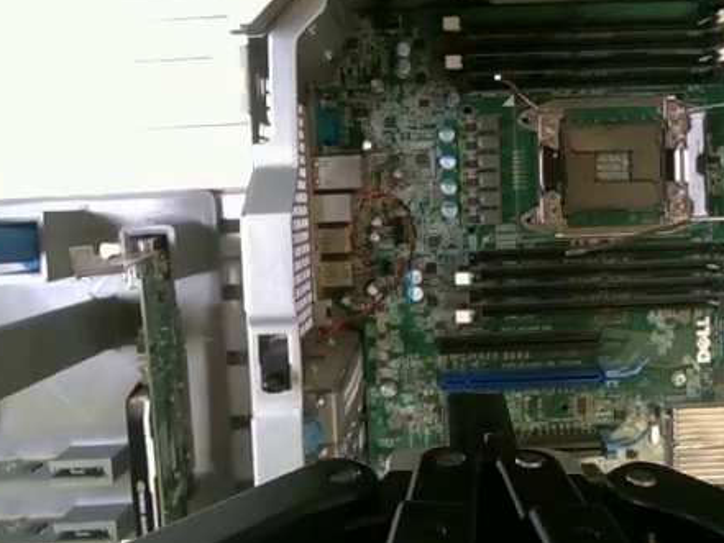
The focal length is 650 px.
Prompt: Range to the spot at pixel (698,320)? Measure in centimeters.
Response: 35.7 cm

Prompt: Range to the spot at pixel (133,353)? Measure in centimeters.
Response: 39.0 cm

Prompt: Range to the spot at pixel (380,161)? Measure in centimeters.
Response: 36.5 cm

Prompt: Range to the spot at pixel (81,414)? Measure in centimeters.
Response: 39.6 cm

